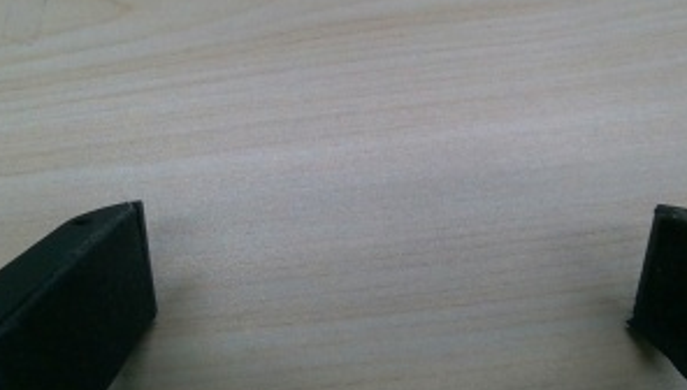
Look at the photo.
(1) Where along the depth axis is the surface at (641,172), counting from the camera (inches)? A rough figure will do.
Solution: 4 inches.
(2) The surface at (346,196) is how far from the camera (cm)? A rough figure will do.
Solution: 11 centimetres.
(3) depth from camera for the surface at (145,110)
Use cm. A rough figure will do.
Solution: 12 centimetres.
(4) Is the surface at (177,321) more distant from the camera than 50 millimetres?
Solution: Yes.
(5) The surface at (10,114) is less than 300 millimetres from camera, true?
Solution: Yes.
